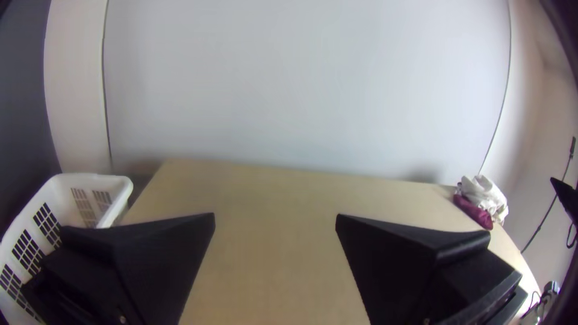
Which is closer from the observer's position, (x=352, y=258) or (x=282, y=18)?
(x=352, y=258)

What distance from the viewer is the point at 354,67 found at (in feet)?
1.79

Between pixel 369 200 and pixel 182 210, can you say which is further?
pixel 369 200

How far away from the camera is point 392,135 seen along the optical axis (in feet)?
2.18

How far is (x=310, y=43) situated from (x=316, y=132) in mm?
280

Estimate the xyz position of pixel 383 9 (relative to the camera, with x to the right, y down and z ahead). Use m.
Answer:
(0.337, -0.483, 0.436)

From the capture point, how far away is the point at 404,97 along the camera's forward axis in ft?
1.93

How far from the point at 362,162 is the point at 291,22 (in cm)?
52.9

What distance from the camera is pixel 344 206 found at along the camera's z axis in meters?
0.47

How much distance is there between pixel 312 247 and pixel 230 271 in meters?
0.15

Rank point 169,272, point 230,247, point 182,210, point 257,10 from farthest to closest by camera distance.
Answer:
point 257,10 → point 182,210 → point 230,247 → point 169,272

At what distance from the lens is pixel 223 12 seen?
453 mm

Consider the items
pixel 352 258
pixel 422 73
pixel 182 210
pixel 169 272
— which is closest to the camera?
pixel 169 272

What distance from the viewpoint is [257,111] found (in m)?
0.61

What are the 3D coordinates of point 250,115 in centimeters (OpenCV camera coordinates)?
(-7.4, -15.6, 62.1)

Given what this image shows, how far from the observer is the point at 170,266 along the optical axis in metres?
0.06

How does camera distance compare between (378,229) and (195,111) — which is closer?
(378,229)

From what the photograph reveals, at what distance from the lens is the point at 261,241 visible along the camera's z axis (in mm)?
353

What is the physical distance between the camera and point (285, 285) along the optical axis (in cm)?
28.0

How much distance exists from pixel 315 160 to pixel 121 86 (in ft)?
2.44

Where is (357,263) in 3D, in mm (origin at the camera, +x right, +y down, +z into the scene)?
(38, 44, 82)

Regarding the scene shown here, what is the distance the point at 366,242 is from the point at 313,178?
19.39 inches

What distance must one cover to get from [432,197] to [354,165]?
31.7 cm
